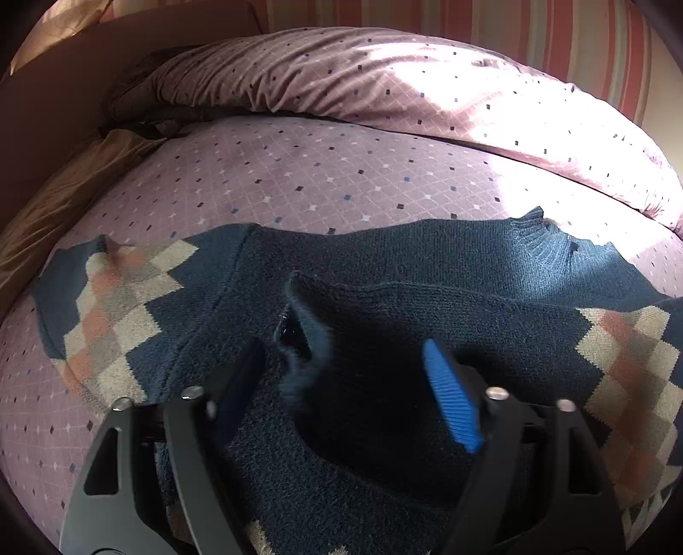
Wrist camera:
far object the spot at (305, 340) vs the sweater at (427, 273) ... the sweater at (427, 273)
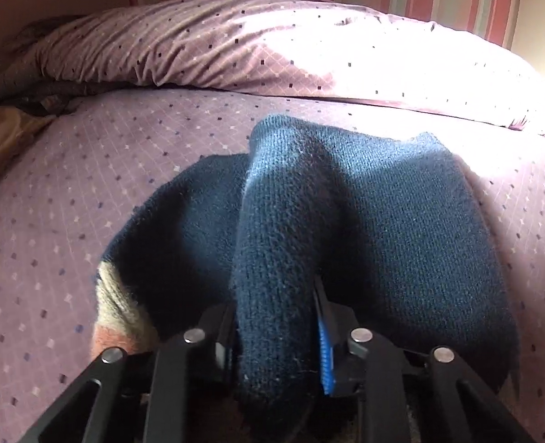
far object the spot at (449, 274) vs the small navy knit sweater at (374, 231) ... the small navy knit sweater at (374, 231)
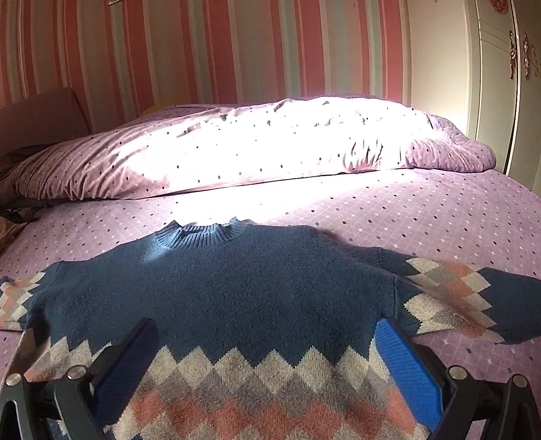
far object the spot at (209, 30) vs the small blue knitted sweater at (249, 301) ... the spot at (209, 30)
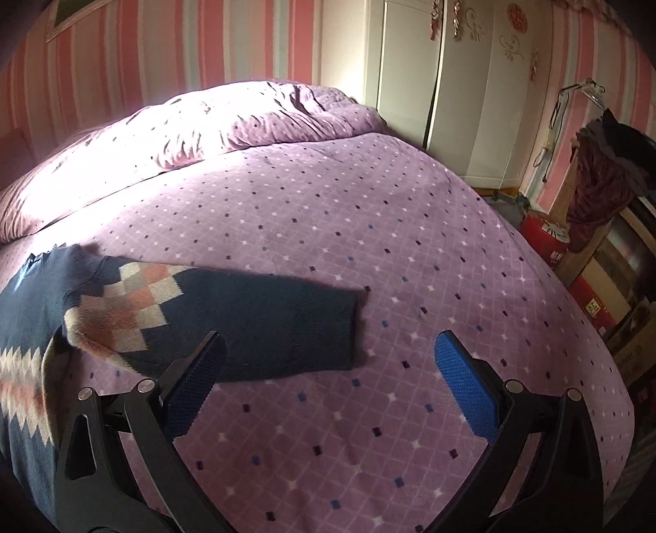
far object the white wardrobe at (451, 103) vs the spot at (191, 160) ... the white wardrobe at (451, 103)
